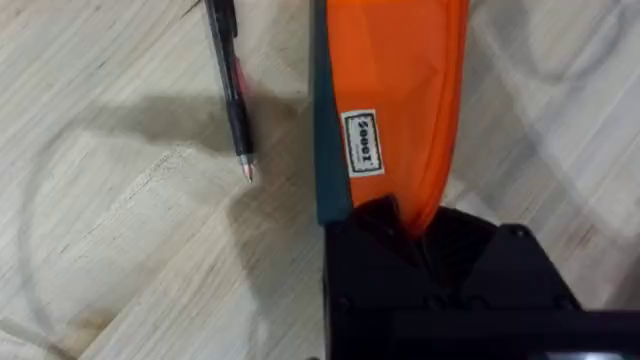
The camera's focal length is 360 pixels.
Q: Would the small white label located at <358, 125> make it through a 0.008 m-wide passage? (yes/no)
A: no
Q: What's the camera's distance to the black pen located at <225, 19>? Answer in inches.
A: 8.7
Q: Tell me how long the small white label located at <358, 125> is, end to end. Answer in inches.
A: 1.3
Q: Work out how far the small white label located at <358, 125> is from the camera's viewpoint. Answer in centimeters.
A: 19.2
